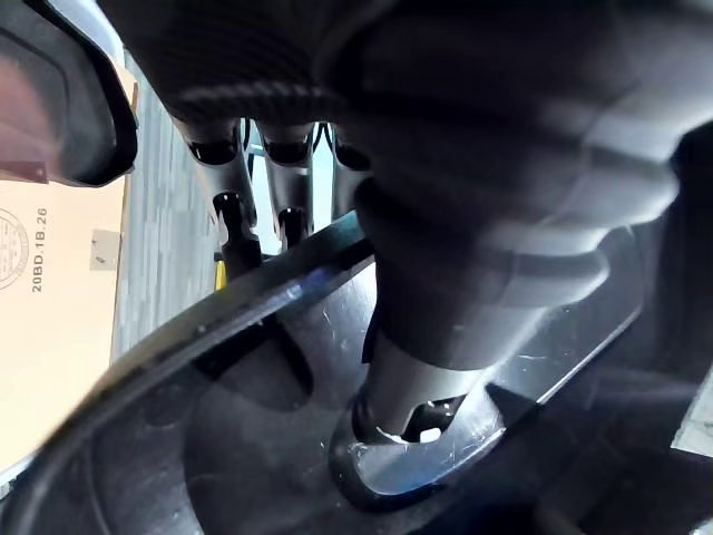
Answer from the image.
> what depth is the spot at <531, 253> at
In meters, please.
around 0.065 m
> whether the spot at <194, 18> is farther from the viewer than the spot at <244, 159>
no
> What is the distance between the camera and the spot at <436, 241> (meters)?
around 0.065 m
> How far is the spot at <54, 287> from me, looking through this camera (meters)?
around 0.328 m
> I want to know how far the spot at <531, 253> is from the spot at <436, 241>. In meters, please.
around 0.019 m
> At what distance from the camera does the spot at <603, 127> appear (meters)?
around 0.054 m
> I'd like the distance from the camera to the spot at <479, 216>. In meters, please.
around 0.062 m
